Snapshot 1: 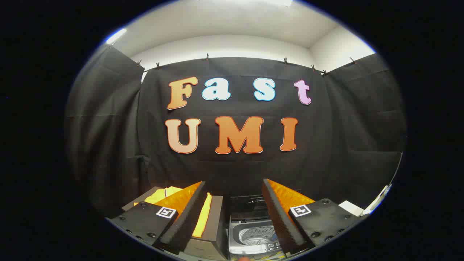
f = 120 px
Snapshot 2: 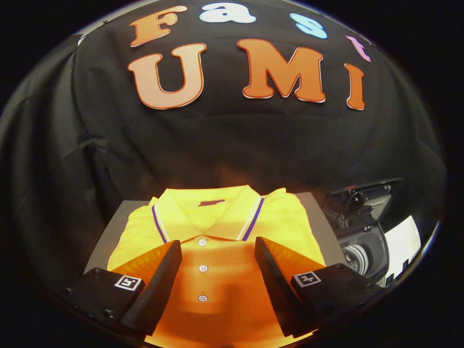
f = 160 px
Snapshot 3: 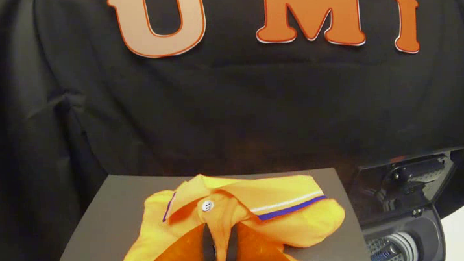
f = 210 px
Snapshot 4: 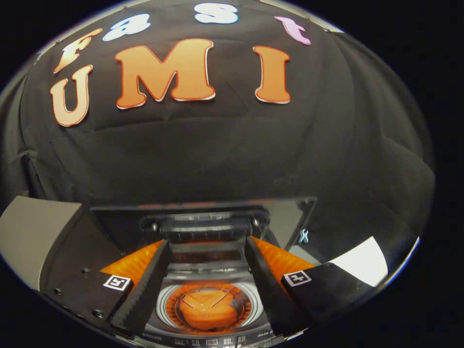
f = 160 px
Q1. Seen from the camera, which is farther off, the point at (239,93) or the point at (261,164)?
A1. the point at (261,164)

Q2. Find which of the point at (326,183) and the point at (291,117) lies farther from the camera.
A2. the point at (326,183)

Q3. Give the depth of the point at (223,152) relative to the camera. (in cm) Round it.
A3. 61 centimeters

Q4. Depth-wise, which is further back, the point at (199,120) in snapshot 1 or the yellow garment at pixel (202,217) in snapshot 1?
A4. the point at (199,120) in snapshot 1

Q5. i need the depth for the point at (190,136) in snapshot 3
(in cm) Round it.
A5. 74 centimeters

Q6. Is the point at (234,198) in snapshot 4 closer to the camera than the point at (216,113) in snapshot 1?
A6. yes

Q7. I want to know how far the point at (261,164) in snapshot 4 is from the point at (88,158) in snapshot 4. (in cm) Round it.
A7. 81 centimeters

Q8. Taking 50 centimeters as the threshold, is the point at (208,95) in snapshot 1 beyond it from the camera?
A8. yes

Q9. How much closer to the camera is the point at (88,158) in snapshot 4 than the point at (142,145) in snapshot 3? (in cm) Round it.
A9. 29 centimeters

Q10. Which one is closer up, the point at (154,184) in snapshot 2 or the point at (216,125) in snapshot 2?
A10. the point at (216,125) in snapshot 2

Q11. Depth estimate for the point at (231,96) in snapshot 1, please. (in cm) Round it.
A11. 90 centimeters

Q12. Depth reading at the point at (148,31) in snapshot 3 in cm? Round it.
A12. 51 centimeters

